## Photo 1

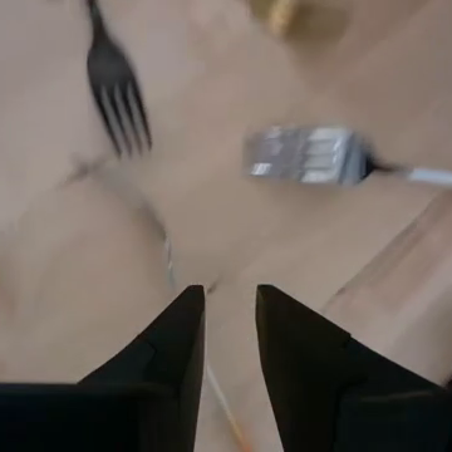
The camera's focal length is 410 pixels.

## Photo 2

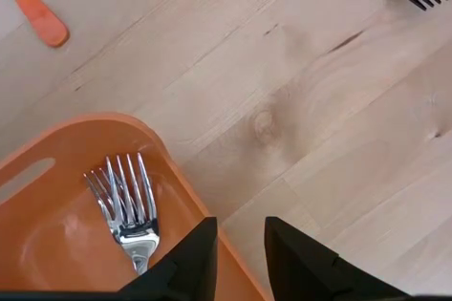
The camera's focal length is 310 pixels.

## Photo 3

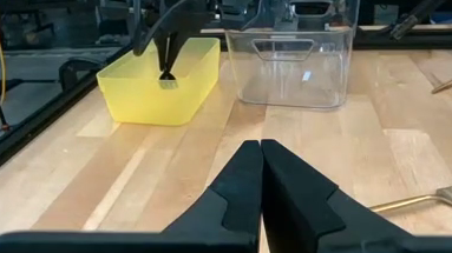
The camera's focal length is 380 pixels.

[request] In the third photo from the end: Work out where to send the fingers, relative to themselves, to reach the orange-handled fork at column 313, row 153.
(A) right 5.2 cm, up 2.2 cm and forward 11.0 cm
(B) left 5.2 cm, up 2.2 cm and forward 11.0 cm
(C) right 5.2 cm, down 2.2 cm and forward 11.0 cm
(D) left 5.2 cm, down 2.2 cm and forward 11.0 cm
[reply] A
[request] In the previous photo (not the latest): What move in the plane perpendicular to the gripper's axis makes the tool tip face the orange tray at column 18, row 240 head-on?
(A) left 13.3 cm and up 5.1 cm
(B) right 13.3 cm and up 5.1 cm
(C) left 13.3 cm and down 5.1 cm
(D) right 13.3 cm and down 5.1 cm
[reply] C
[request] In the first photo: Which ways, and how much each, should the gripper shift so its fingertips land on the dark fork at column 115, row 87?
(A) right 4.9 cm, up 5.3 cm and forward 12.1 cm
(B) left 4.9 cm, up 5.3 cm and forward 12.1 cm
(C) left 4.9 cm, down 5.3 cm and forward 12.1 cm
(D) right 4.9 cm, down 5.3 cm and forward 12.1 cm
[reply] B
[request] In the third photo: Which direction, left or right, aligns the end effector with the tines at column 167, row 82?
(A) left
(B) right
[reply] A
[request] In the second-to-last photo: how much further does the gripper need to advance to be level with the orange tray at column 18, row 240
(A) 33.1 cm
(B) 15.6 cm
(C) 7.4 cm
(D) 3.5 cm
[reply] C
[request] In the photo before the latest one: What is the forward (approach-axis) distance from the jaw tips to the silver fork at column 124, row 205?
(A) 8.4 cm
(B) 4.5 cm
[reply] A
